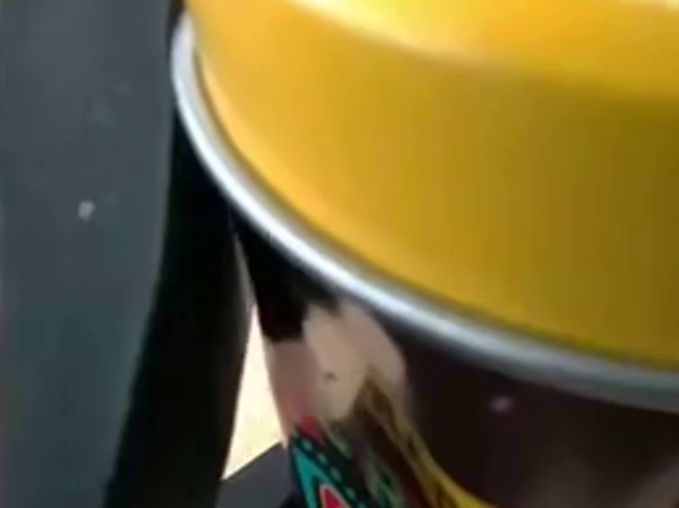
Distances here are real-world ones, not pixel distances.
distance the spot at pixel x=321, y=43 and the spot at pixel x=150, y=213 Answer: 12 mm.
distance the spot at pixel x=596, y=297 and the spot at pixel x=321, y=472 Answer: 30 mm.
distance the spot at pixel x=321, y=108 and the spot at pixel x=627, y=142 Answer: 13 mm.
What depth does the camera see the spot at pixel x=321, y=108 at? Answer: 38 mm.
